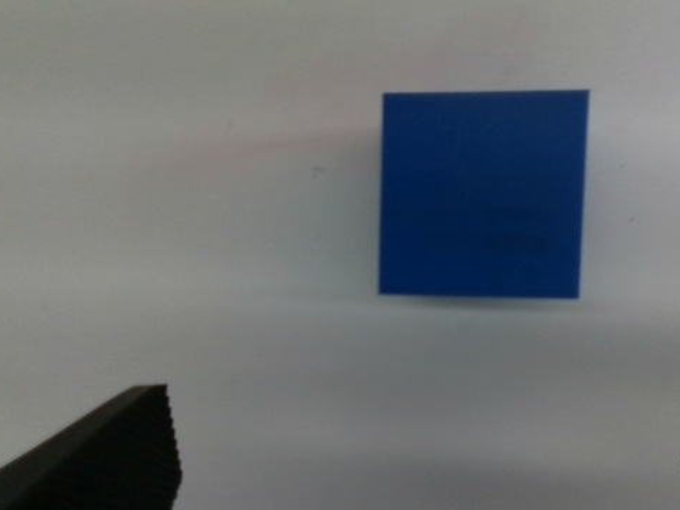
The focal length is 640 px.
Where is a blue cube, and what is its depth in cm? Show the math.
Location: (483, 163)
Edge pixels: (381, 190), (582, 195)
Size in the image = sqrt((582 - 381)**2 + (195 - 190)**2) = 201 px
Actual size ~ 5.0 cm
Distance from the camera = focal length * actual size / size in the image = 640 * 5.0 / 201 = 15.9 cm
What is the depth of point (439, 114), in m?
0.15
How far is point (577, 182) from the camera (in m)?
0.16
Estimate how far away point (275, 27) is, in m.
0.21
